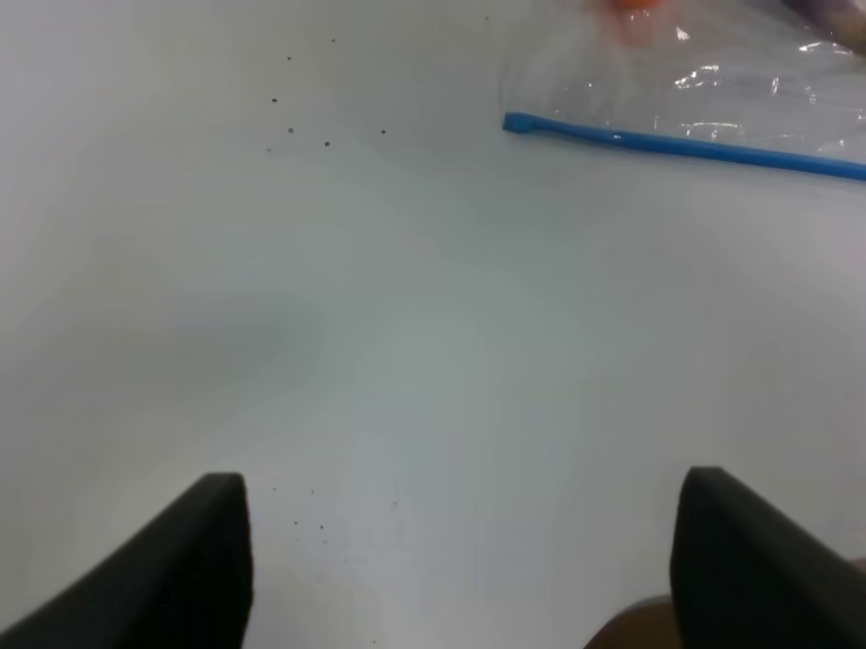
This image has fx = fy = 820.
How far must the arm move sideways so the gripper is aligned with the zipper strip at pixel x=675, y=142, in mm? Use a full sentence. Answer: Seen from the wrist camera, the zipper strip at pixel x=675, y=142 is offset from the fingertips by 132 mm to the right.
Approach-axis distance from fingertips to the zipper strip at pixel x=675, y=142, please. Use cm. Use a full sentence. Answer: In the gripper's forward direction, the gap from the tips to the zipper strip at pixel x=675, y=142 measures 36.8 cm.
